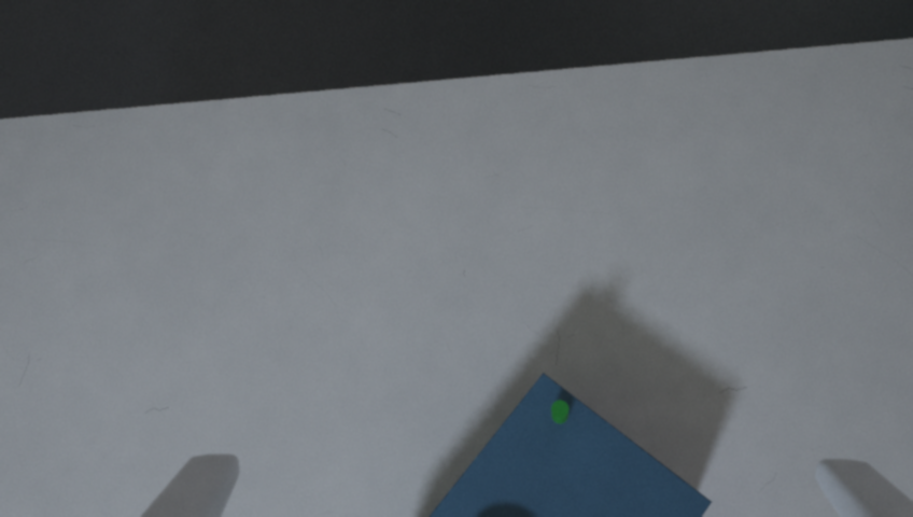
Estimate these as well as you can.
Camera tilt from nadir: 24°
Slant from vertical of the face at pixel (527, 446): 90°
